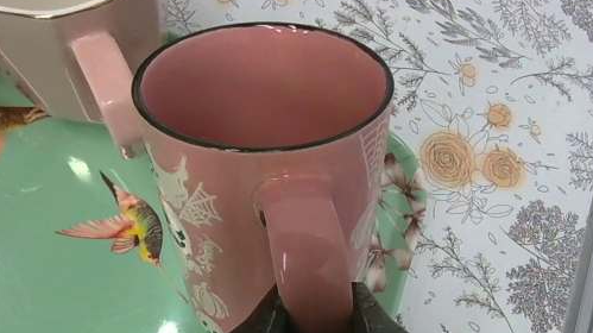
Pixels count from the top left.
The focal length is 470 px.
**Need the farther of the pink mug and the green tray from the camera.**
It would be the green tray.

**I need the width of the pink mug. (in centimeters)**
I'd put it at 7.5 centimeters.

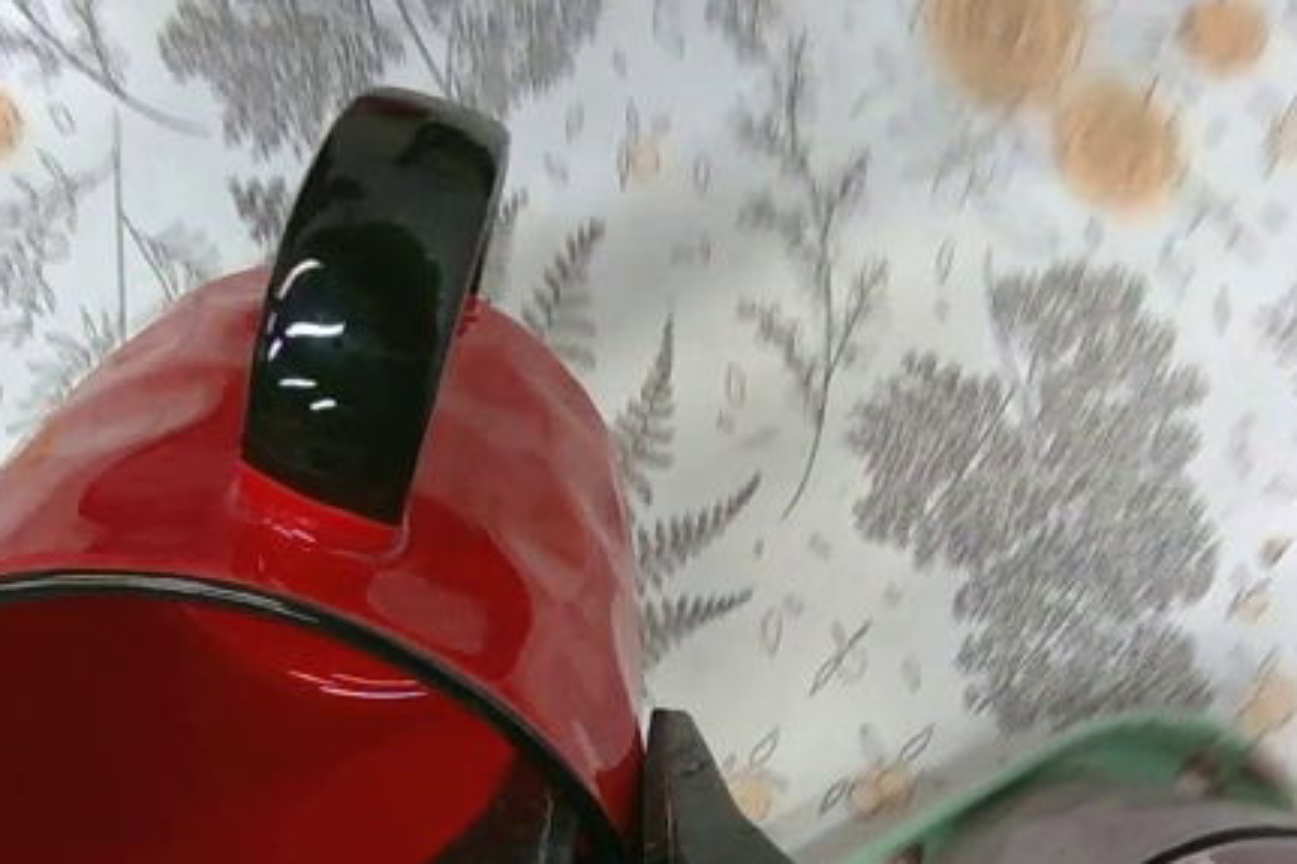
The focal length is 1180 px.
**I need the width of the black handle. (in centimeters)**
I'd put it at 1.4 centimeters.

